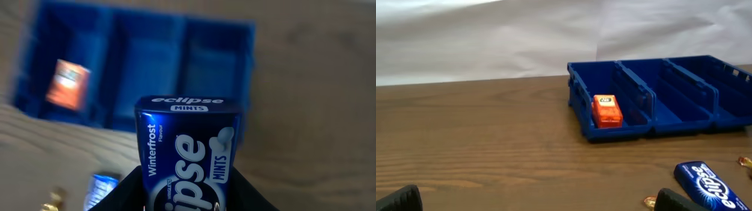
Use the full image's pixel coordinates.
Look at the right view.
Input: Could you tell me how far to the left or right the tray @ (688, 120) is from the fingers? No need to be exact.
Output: right by 247 mm
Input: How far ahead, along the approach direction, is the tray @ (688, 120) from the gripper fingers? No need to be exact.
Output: 310 mm
